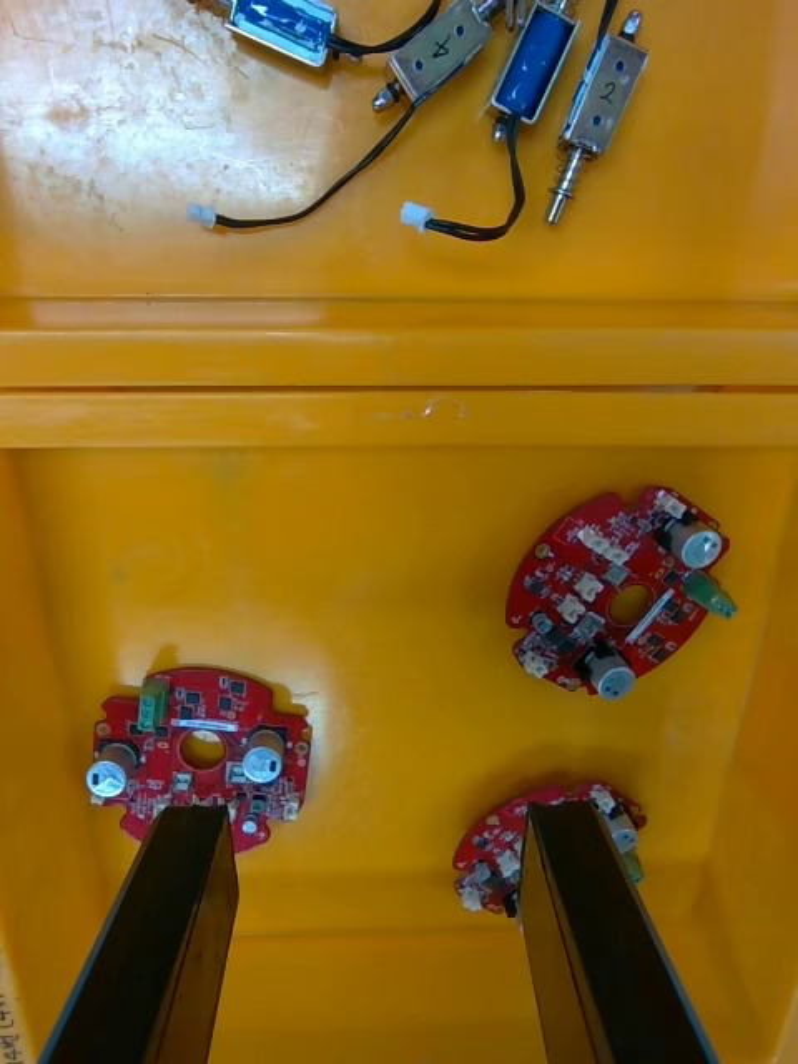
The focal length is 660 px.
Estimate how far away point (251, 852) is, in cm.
31.0
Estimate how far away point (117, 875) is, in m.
0.31
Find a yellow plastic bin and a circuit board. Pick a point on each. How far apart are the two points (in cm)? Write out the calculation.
Yellow plastic bin: at (349, 463), depth ≈ 24.4 cm
Circuit board: at (231, 710), depth ≈ 27.6 cm
Offset in the image plane ≈ 11.4 cm
Depth offset = 27.6 - 24.4 = 3.2 cm
Distance = √(offset in the image plane² + depth offset²) = √(11.4² + 3.2²) = 11.8 cm
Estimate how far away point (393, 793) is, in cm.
30.0
